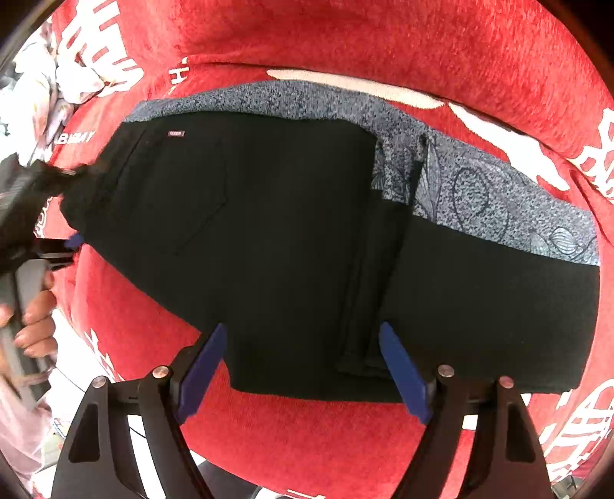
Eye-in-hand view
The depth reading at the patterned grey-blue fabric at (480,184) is 11 centimeters.
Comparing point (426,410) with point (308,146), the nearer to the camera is point (426,410).
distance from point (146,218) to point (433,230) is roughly 22 centimeters
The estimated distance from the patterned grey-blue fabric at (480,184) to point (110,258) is 31 centimeters.
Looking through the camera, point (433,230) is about 12 centimeters away.
